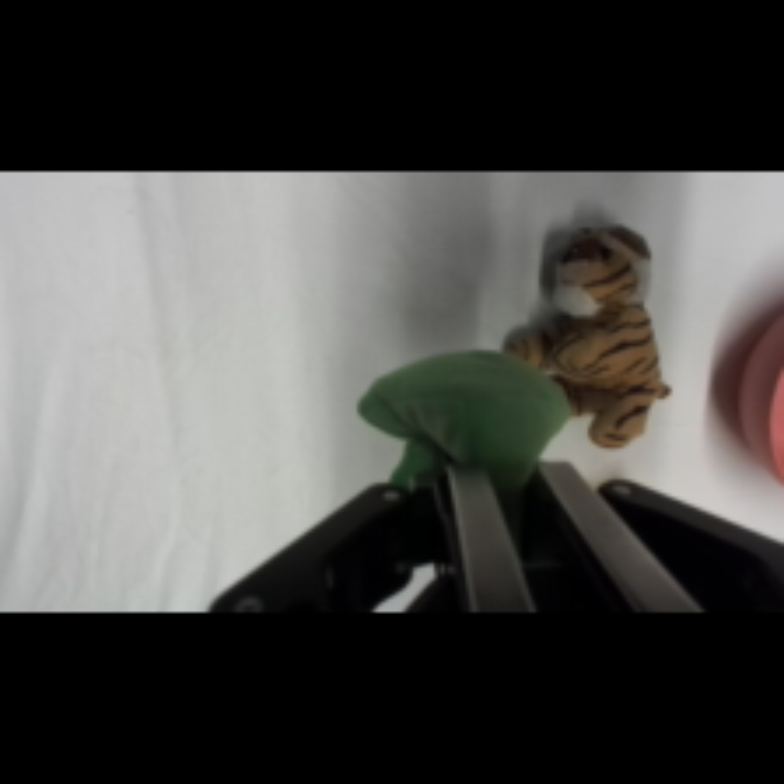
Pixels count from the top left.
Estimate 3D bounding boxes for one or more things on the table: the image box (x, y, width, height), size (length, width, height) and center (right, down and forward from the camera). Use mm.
tiger plush toy: [508, 228, 164, 220]; [126, 79, 72]; [123, -36, 277] mm

